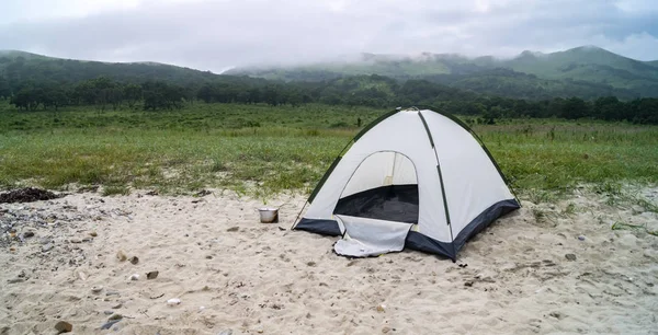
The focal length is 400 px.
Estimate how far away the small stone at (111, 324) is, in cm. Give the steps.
Edge pixels: (101, 329), (120, 320)
Actual size ≈ 19.8 cm
Size in pixels = √((120 - 101)² + (329 - 320)²) = 21 px
Depth = focal length × actual size / size in pixels = 400 × 19.8 / 21 = 377.1 cm
